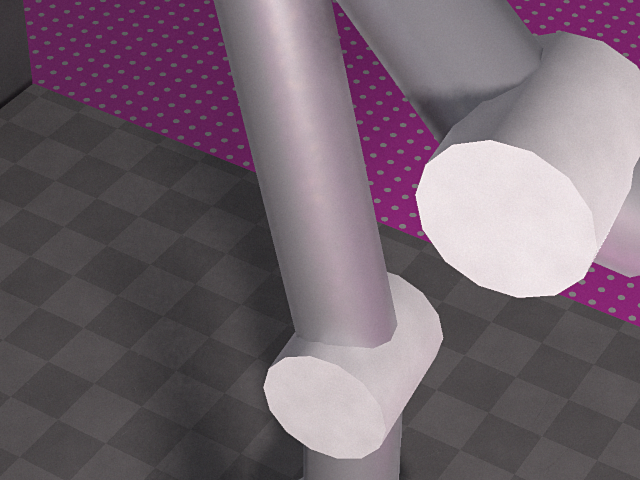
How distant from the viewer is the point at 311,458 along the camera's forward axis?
122.3cm

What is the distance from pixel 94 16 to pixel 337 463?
6.738ft

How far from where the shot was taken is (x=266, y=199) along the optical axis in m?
1.094

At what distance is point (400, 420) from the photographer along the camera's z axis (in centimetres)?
121.2

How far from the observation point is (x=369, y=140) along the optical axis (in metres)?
2.880

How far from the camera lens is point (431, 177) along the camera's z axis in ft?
2.665

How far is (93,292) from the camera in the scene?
152.7 centimetres

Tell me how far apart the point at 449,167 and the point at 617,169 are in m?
0.076

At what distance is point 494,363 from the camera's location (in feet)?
4.811

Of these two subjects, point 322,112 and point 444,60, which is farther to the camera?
point 322,112

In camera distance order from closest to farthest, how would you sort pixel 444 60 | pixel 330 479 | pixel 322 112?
1. pixel 444 60
2. pixel 322 112
3. pixel 330 479

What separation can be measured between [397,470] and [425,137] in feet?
5.513

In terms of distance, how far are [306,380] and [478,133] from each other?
15.20 inches

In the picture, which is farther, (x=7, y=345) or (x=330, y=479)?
(x=7, y=345)

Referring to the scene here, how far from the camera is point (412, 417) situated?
4.656ft

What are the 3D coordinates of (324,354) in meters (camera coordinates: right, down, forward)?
(0.003, 0.072, 1.132)

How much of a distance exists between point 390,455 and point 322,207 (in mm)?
222

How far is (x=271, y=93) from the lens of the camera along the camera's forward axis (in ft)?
3.385

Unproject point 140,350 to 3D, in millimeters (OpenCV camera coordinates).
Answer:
(-148, 91, 1474)

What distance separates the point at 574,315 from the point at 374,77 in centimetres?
154.3

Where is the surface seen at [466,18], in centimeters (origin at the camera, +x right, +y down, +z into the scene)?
(6.8, -10.3, 83.1)

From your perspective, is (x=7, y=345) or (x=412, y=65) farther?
(x=7, y=345)

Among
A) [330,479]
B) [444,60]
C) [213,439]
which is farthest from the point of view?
[213,439]
